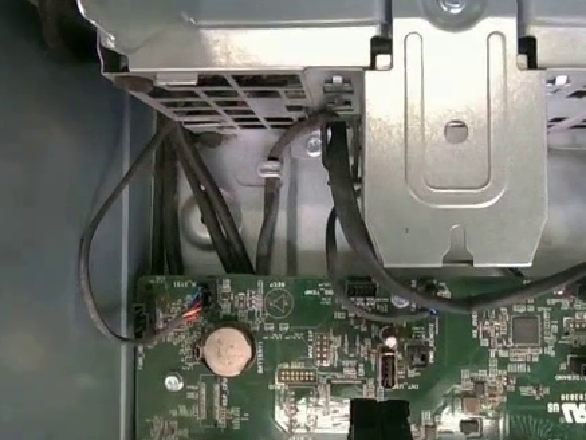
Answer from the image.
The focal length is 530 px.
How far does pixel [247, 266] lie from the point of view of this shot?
about 23.6cm
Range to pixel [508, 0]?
about 13.6cm
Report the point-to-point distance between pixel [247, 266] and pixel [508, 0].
about 14.9cm
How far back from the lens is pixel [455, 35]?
about 13.7cm
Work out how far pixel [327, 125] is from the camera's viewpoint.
about 16.4cm
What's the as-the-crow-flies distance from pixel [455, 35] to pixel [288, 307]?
about 12.9cm
